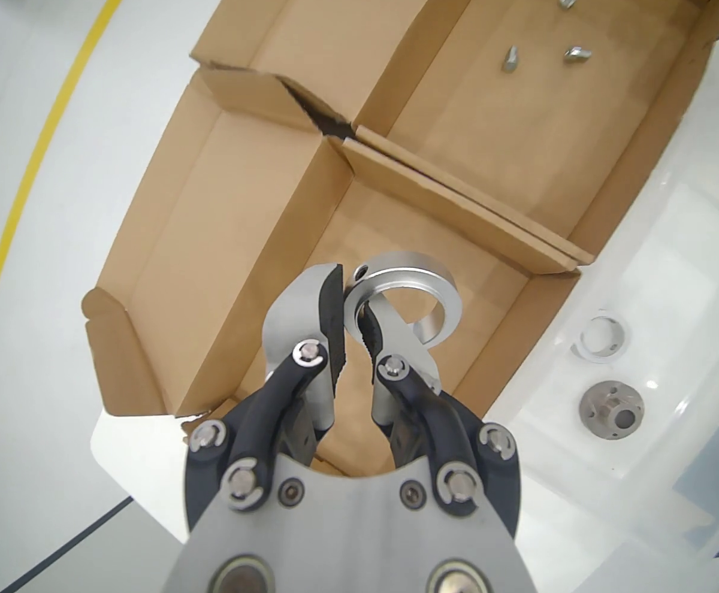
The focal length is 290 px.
Q: Tell me the distance between the camera and the flanged metal hub @ column 610, row 408. Answer in a sentence.
A: Its depth is about 0.25 m.
Q: is point column 479, row 165 closer than 0.7 m to the camera
Answer yes or no.
A: Yes.
Q: How far does the camera sit from point column 598, row 227? Tell me briefly.
A: Close to 0.22 m.
Q: what is distance of point column 78, row 555 to the camera
Tell me briefly.
A: About 0.44 m from the camera.
Q: Distance of point column 363, row 417 from the lens? Tell me briefly.
A: Roughly 0.31 m from the viewpoint.
Q: How far does point column 547, row 427 sit from the flanged metal hub @ column 610, row 408? Tell me briefly.
A: About 0.06 m, straight-line.
